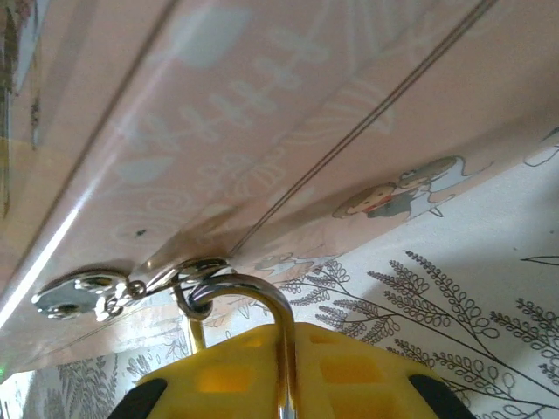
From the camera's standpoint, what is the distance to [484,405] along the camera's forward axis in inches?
3.20

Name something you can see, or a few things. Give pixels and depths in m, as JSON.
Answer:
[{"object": "pink box", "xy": [306, 105], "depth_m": 0.034}, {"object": "padlock", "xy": [278, 319], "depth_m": 0.084}, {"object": "clasp", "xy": [188, 272], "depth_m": 0.066}]

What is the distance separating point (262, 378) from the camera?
6.3 centimetres

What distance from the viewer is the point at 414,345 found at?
0.308ft

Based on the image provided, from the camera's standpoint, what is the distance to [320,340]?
0.08 metres

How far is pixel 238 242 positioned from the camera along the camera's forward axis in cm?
6.3

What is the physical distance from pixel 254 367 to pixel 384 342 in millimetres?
48

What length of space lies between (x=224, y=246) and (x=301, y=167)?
0.084ft

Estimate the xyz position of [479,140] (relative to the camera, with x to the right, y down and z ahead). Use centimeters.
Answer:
(3.3, -1.2, 5.6)

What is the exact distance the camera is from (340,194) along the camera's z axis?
0.06 metres

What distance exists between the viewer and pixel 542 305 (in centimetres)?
7.5

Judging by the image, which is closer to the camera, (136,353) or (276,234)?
(276,234)

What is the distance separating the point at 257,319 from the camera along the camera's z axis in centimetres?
13.6

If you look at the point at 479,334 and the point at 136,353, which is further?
the point at 136,353

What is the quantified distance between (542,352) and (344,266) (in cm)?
5.4

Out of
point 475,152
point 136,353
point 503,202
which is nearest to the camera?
point 475,152

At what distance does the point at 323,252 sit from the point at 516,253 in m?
0.05

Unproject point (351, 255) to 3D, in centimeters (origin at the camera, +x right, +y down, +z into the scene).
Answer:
(2.2, 1.5, 11.0)
